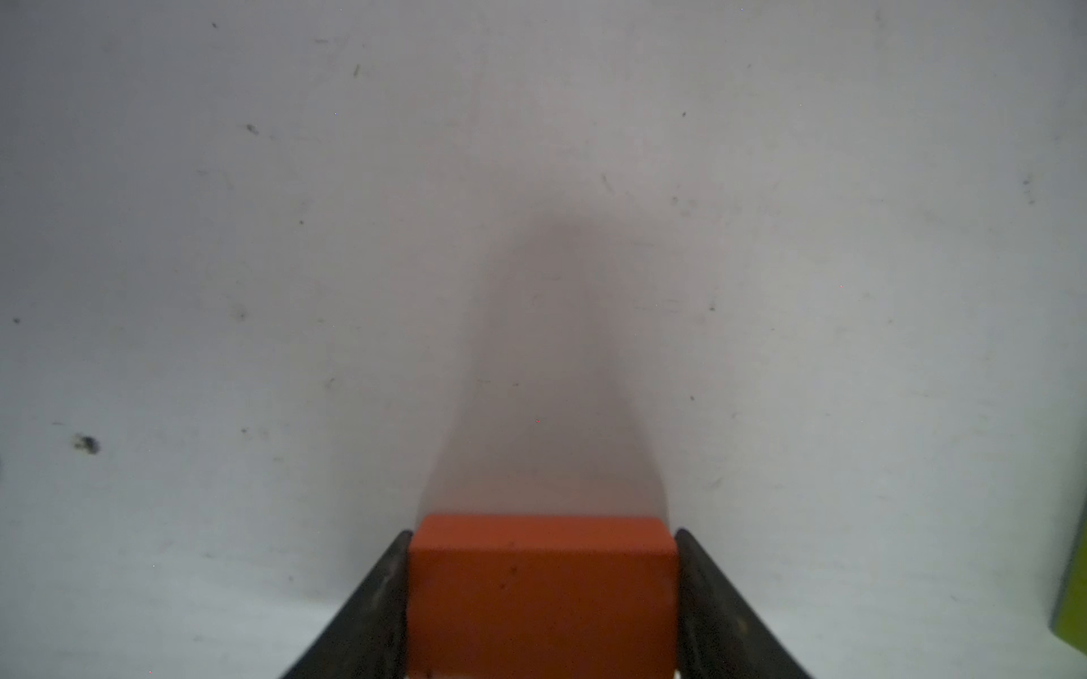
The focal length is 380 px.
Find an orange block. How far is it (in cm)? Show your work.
Position in the image: (541, 597)
Endpoints: (409, 597), (676, 597)
Span in the image = 676 - 409 = 267 px
Physical span ≈ 5.8 cm
Distance from the camera = focal length * physical span / span in the image = 380 * 5.8 / 267 = 8.3 cm
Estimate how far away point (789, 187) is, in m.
0.095
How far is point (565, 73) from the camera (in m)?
0.095
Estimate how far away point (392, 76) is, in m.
0.095
